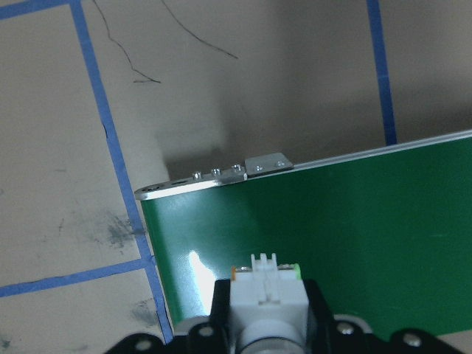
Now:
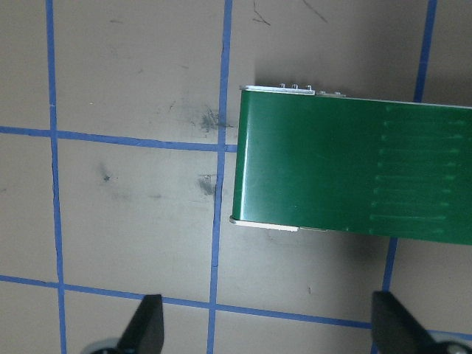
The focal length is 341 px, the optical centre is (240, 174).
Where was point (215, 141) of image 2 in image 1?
[137, 256]
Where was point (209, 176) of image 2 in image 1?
[144, 303]
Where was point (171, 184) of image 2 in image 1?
[96, 326]
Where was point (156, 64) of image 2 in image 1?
[20, 177]
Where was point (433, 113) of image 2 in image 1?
[423, 157]
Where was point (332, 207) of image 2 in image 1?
hidden
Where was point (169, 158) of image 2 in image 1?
[82, 294]
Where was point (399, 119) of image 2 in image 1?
[378, 178]
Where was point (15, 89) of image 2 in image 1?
out of view
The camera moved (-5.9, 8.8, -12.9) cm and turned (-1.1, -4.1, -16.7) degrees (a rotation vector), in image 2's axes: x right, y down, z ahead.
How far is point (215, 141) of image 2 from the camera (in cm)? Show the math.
Match in image 1: (137, 256)
Lens distortion: small
Corrected for the turn = (137, 256) rotated by (1.1, 4.1, 16.7) degrees = (145, 219)
Shift in y = 219 - 141 = 78 px
Pixels from centre = 219 - 174 = 45 px
Depth = (focal length · move down - pixels from centre · move ahead) / shift = (341 · 8.8 - 45 · (-12.9)) / 78 = (3000.8 - (-580.5)) / 78 = 3581.3 / 78 = 45.9 cm
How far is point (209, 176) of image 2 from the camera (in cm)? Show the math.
Match in image 1: (144, 303)
Lens distortion: small
Corrected for the turn = (144, 303) rotated by (1.1, 4.1, 16.7) degrees = (139, 265)
Shift in y = 265 - 176 = 89 px
Pixels from centre = 265 - 174 = 91 px
Depth = (focal length · move down - pixels from centre · move ahead) / shift = (341 · 8.8 - 91 · (-12.9)) / 89 = (3000.8 - (-1173.9)) / 89 = 4174.7 / 89 = 46.9 cm
